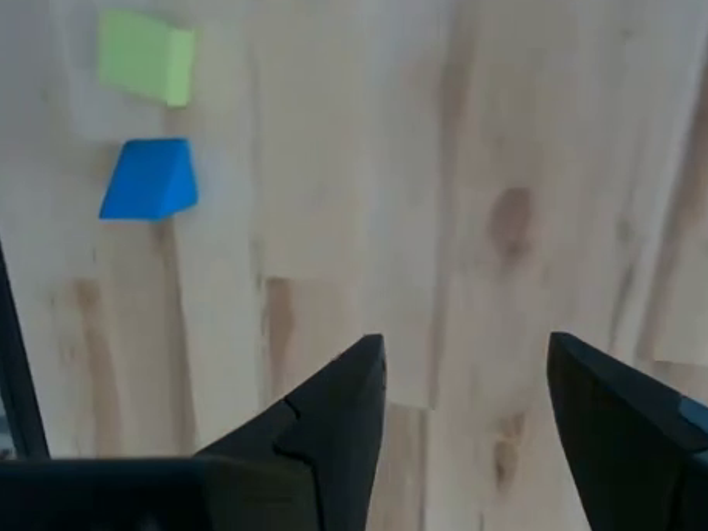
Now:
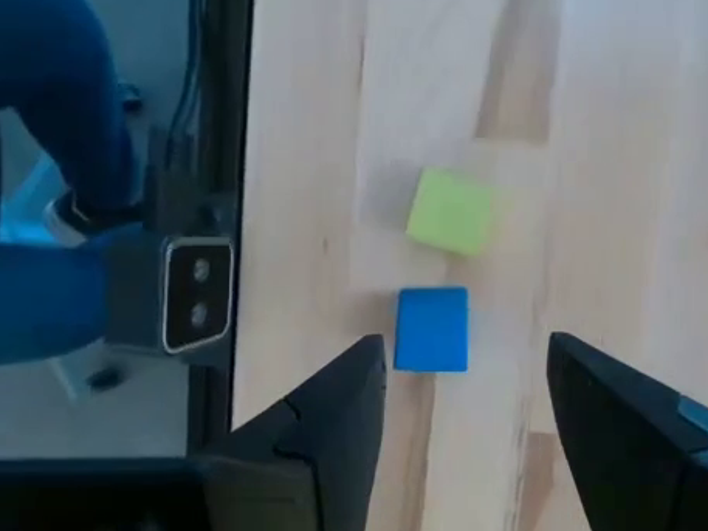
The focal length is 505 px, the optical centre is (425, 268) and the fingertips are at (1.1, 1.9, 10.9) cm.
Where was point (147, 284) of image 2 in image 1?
out of view
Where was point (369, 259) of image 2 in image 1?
[89, 108]
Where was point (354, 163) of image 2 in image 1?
[50, 4]
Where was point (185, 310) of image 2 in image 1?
out of view
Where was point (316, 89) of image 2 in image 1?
out of view
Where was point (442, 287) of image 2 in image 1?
[165, 138]
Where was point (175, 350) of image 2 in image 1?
out of view
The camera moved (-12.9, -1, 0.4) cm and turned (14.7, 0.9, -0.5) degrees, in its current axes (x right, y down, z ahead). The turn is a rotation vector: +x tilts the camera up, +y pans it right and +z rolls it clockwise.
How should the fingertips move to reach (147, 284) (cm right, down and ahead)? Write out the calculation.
In image 1: out of view, so can't triangulate
Depth by eye ≈ 18.3 cm
Right of the camera = (x - centre x) × depth / focal length = (147 - 425) × 18.3 / 505 = -10.1 cm
Down from the camera = (y - centre y) × depth / focal length = (284 - 268) × 18.3 / 505 = 0.6 cm
Offset = (right, down, depth) - fingertips = (-10.1, 0.6, 18.3) - (1.1, 1.9, 10.9) = (-11.2, -1.3, 7.4) cm
Between the fingers? no
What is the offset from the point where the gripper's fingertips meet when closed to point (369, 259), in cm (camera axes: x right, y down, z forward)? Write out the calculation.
In image 1: (89, 108)
Lens distortion: small
Without the rotation = (89, 108) rotated by (-14.7, -0.9, 0.5) degrees = (94, 239)
Shift in x = 94 - 369 = -275 px
Pixels from centre = 94 - 425 = -331 px
Depth = (focal length × move right - pixels from centre × move ahead) / shift = (505 × (-12.9) - (-331) × 0.4) / (-275) = (-6514.5 - (-132.4)) / (-275) = -6382.1 / (-275) = 23.2 cm
Right of the camera = (x - centre x) × depth / focal length = (369 - 425) × 23.2 / 505 = -2.6 cm
Down from the camera = (y - centre y) × depth / focal length = (259 - 268) × 23.2 / 505 = -0.4 cm
Offset = (right, down, depth) - fingertips = (-2.6, -0.4, 23.2) - (1.1, 1.9, 10.9) = (-3.7, -2.3, 12.3) cm
Between the fingers? no
